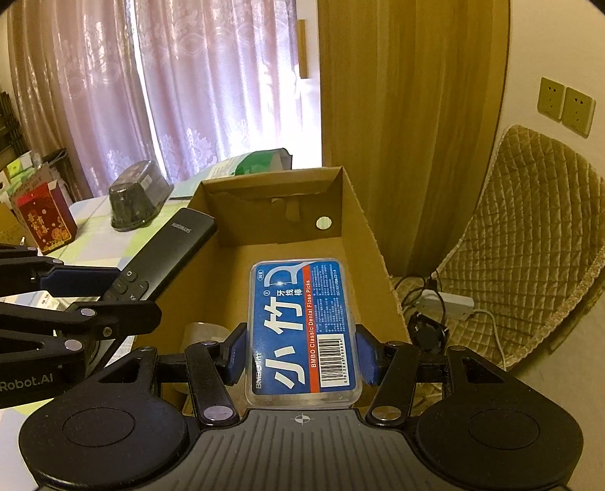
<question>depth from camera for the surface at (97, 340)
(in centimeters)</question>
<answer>It's 9.1 cm away.</answer>
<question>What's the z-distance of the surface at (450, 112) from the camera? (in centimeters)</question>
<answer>Looks like 60.5 cm.</answer>
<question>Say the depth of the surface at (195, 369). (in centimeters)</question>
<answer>The camera is 7.4 cm from the surface at (195, 369).</answer>
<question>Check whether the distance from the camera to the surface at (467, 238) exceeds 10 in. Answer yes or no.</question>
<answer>Yes.</answer>
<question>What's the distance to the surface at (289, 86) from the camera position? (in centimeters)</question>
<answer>Roughly 125.2 cm.</answer>
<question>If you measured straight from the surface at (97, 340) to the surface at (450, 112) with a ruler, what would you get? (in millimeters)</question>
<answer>About 787 mm.</answer>
